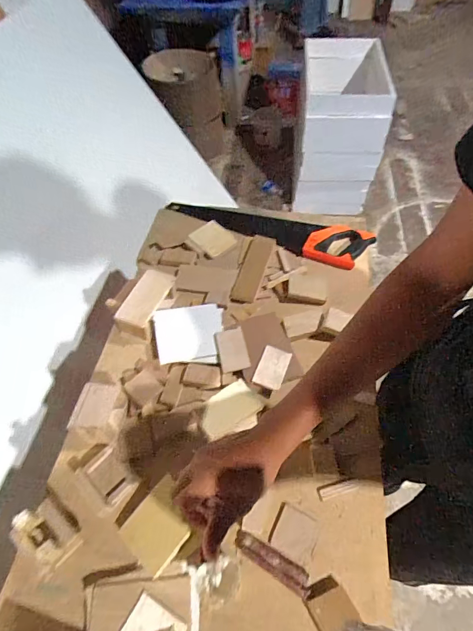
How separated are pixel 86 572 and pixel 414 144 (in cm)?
261.1

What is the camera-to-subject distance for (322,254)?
85.5cm

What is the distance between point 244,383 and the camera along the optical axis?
26.68 inches

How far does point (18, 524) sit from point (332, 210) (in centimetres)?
183.2

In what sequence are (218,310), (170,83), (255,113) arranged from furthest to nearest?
(255,113), (170,83), (218,310)

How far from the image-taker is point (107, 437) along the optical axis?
641mm

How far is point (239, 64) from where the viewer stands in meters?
2.48

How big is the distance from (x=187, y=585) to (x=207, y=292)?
51.1 centimetres

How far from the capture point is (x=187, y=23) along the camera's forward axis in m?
2.18

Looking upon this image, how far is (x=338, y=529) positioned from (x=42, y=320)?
961 millimetres

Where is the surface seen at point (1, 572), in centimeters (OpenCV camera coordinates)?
(-48.9, 53.5, 81.7)

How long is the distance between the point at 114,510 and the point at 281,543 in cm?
25.2

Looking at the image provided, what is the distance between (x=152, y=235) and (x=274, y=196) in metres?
1.51

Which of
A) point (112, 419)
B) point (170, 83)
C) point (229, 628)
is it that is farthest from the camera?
point (170, 83)

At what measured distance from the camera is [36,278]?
44.06 inches

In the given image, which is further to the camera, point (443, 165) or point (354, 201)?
point (443, 165)

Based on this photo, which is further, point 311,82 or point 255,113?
point 255,113

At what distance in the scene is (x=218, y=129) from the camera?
2223 millimetres

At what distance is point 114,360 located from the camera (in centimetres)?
75.2

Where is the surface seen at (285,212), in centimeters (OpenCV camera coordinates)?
(25.4, -53.0, 193.8)

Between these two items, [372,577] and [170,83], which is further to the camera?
[170,83]

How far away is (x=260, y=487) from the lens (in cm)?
40.6

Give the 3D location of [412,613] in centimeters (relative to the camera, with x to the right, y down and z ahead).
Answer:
(50.9, 85.9, 109.5)
